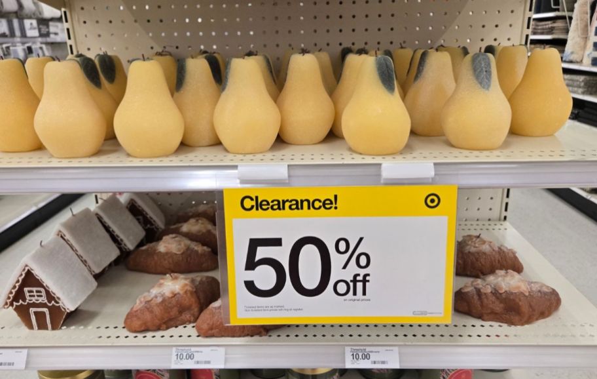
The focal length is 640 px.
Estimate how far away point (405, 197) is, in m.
0.739
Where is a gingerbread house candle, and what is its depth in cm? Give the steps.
Position in the image: (88, 241)
Edges: (70, 217), (107, 266)
Size in the image = √((107 - 70)² + (266 - 217)²) = 61 px
Real size ≈ 9.0 cm
Depth = focal length · real size / size in the image = 640 · 9.0 / 61 = 94.4 cm
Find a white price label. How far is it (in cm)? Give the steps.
Position in the image: (372, 357)
Edges: (344, 357), (399, 358)
Size in the image = √((399 - 344)² + (358 - 357)²) = 55 px
Real size ≈ 6.9 cm
Depth = focal length · real size / size in the image = 640 · 6.9 / 55 = 80.3 cm
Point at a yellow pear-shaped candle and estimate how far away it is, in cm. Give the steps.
Position in the image: (148, 113)
Edges: (143, 60), (152, 157)
Size in the image = √((152 - 143)² + (157 - 60)²) = 97 px
Real size ≈ 11.4 cm
Depth = focal length · real size / size in the image = 640 · 11.4 / 97 = 75.2 cm
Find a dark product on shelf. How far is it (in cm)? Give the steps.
Position in the image: (506, 299)
Edges: (454, 296), (560, 301)
Size in the image = √((560 - 454)² + (301 - 296)²) = 106 px
Real size ≈ 14.1 cm
Depth = focal length · real size / size in the image = 640 · 14.1 / 106 = 85.1 cm
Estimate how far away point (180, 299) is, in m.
0.852
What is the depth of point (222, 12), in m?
0.993
